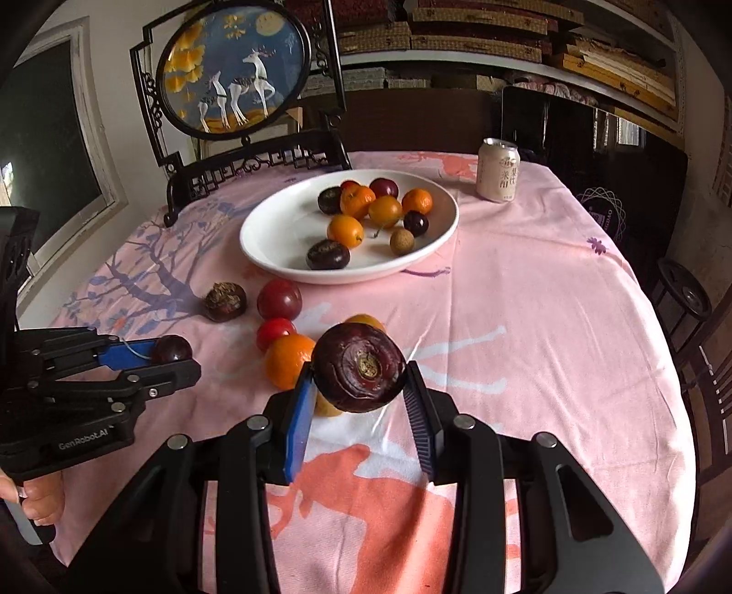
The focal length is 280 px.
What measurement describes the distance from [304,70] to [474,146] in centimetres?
80.3

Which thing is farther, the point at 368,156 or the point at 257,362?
the point at 368,156

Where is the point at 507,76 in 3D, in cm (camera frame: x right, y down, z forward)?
(62.1, -95.4, 80.5)

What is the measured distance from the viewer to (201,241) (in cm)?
36.9

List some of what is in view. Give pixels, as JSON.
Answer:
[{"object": "dark purple water chestnut", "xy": [359, 373]}]

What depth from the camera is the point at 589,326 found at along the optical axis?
19.2 centimetres

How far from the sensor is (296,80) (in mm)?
396

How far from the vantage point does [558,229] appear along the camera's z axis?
0.962 ft

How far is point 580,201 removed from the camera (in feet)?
2.763

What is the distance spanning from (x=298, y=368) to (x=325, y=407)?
30mm

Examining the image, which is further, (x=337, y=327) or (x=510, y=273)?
(x=510, y=273)

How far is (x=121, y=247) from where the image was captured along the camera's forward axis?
0.412m

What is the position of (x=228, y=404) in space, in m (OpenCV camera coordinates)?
(-0.100, 0.080, 0.184)

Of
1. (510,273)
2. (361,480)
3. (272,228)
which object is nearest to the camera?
(361,480)

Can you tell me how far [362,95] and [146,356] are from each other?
3.951ft

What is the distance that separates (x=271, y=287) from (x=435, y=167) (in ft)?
1.383

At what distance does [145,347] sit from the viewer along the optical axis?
0.143 metres

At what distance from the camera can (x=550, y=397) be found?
0.159 meters
